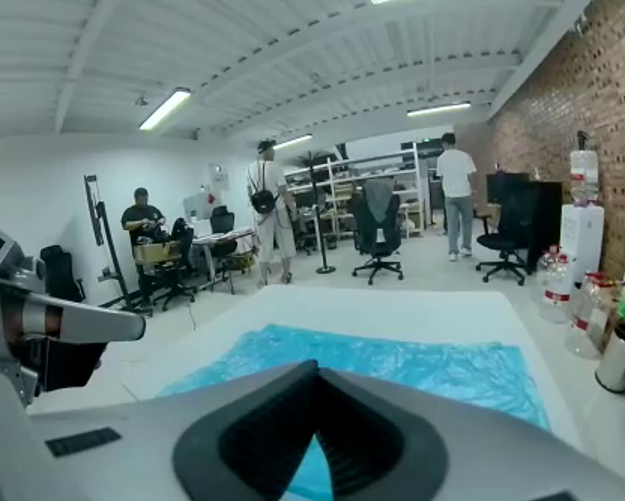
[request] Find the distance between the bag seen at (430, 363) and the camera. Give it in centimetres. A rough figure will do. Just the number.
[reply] 34
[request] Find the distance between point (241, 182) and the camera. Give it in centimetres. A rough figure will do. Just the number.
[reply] 469
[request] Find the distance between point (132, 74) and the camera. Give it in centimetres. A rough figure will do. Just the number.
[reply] 176
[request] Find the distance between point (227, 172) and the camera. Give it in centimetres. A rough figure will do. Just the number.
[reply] 441
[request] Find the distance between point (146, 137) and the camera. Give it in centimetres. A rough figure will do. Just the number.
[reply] 307
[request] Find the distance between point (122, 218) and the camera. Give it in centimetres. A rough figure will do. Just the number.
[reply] 243
